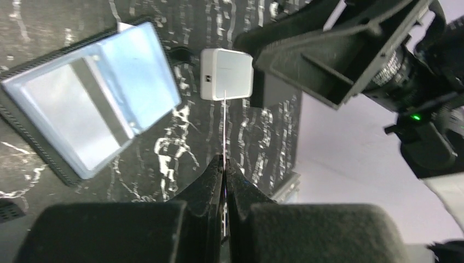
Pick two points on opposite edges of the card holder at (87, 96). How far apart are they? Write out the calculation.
Physical size: about 15.1 cm
Edge pixels: (21, 135), (173, 74)
Size in the image = sqrt((173 - 21)^2 + (135 - 74)^2) = 164 px
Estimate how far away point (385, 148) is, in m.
0.638
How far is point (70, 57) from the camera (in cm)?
18.8
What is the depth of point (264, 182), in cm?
59.9
